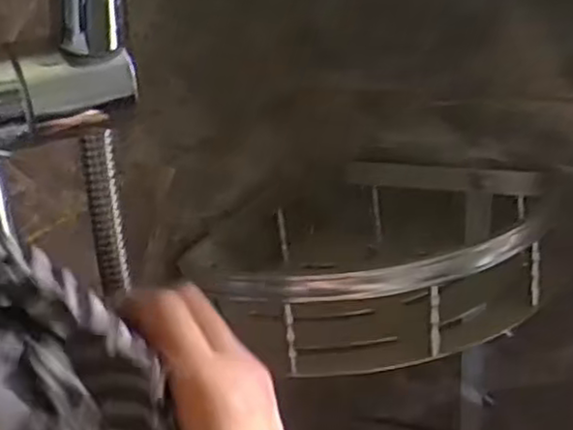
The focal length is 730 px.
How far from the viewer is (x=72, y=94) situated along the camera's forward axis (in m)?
0.269

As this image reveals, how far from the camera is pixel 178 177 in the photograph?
48.2cm

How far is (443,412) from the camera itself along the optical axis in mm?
696

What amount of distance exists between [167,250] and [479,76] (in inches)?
10.74

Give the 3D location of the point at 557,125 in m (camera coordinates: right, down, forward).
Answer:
(0.204, -0.067, 0.549)

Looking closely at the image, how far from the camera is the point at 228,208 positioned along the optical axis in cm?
54.3

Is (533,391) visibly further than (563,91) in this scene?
Yes

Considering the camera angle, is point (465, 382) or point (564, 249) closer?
point (564, 249)

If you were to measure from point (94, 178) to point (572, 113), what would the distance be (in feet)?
1.248

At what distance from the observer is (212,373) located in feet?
0.907

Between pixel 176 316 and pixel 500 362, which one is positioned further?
pixel 500 362

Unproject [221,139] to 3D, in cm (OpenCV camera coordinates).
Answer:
(-4.7, -5.4, 52.1)

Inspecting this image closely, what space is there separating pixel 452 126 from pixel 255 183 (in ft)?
0.539

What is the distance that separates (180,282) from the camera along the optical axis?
0.478 m

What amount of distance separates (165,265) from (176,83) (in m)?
0.118

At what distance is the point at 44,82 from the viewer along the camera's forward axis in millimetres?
262

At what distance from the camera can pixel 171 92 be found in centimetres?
45.7

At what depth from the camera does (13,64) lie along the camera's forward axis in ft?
0.844

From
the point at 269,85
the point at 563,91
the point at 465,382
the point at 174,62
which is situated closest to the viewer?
the point at 174,62

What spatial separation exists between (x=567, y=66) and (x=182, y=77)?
11.04 inches

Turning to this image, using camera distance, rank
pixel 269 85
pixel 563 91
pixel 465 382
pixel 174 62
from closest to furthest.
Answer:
pixel 174 62, pixel 563 91, pixel 269 85, pixel 465 382

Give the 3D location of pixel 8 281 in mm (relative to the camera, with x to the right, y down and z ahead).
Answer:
(-96, 23, 249)

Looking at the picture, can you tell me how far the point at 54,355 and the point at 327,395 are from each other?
519mm
